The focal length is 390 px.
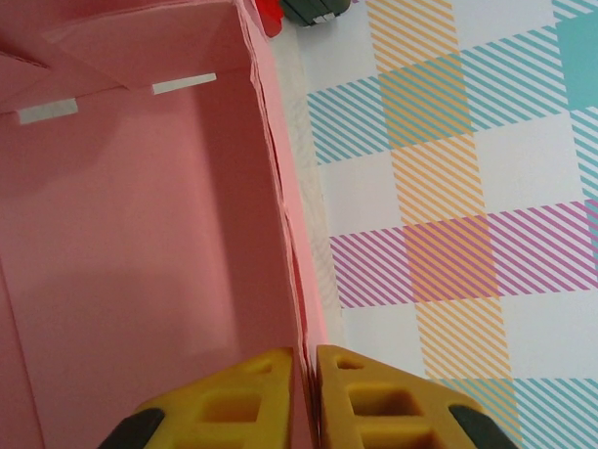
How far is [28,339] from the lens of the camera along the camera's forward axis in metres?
0.124

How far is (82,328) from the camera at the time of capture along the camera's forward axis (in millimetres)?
127

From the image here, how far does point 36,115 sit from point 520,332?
0.432 meters

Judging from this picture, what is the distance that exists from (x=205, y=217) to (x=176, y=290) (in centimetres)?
2.7

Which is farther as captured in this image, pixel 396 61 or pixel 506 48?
pixel 396 61

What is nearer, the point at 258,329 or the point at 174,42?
the point at 174,42

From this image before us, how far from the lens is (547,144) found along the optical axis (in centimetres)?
36.9

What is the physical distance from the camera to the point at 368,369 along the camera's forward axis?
0.077 m

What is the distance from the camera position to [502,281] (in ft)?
1.283

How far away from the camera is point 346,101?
1.450 feet

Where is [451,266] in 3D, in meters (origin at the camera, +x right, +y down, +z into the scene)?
(0.163, 0.045, 0.409)

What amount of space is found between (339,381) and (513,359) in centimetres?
39.8

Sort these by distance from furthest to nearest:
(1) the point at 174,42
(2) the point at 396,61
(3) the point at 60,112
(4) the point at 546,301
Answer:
(2) the point at 396,61 > (4) the point at 546,301 > (3) the point at 60,112 > (1) the point at 174,42

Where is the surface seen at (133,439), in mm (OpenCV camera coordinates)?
(-24, 32, 56)

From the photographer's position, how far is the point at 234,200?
0.400 ft

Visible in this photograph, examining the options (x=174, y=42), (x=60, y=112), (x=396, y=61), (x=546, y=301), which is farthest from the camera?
(x=396, y=61)

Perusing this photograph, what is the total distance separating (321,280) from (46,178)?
0.989 ft

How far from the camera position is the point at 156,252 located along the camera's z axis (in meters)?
0.127

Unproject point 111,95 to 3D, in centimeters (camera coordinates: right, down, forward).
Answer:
(-5.8, -4.0, 11.8)

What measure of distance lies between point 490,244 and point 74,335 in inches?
15.02

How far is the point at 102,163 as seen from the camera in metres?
0.122

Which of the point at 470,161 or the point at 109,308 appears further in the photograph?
the point at 470,161

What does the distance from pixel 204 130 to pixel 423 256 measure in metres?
0.350
